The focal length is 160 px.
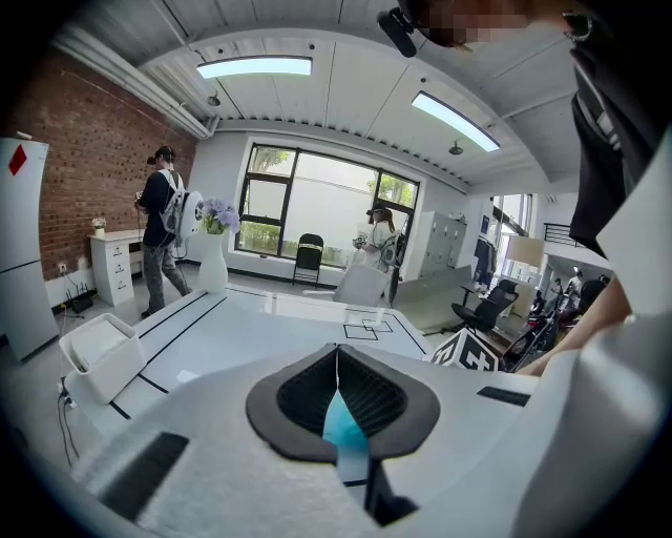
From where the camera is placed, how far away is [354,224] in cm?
313.1

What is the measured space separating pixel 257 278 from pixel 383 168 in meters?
3.287

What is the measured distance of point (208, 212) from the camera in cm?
38.7

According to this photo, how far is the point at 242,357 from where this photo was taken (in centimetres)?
26.9

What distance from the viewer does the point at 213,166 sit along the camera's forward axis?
2.228 metres

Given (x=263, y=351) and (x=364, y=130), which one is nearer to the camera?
(x=263, y=351)

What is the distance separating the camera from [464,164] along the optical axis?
7.037 feet

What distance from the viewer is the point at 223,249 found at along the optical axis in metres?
2.624

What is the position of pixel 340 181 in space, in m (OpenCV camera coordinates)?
(0.108, -1.693, 2.919)

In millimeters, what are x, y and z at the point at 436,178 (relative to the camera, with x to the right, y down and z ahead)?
(2084, -1831, 2705)

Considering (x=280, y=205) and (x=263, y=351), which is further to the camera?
(x=280, y=205)

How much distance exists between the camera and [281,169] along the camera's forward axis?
8.856ft

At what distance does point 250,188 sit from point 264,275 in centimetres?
174.1

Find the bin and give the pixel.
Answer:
(101, 352)

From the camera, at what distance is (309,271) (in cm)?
287.9

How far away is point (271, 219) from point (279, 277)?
1.152 metres

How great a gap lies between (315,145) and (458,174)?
2.975 metres

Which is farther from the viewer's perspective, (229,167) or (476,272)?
(476,272)
